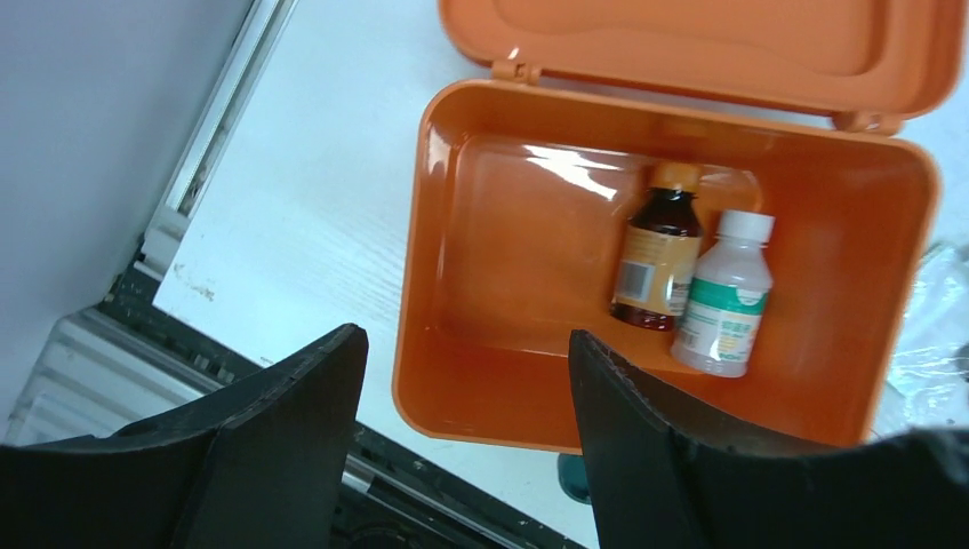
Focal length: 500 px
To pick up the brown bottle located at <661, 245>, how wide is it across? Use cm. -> That'd be about 4.3 centimeters.
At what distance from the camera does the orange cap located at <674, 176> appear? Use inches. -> It's roughly 11.4 inches from the lens.
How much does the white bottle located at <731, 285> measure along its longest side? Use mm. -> About 99 millimeters, I think.
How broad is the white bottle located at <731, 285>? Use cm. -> The white bottle located at <731, 285>: about 4.2 centimeters.
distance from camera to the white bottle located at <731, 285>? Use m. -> It's 0.290 meters away.
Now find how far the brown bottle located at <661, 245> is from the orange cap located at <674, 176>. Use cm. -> 4.1 centimeters or so.
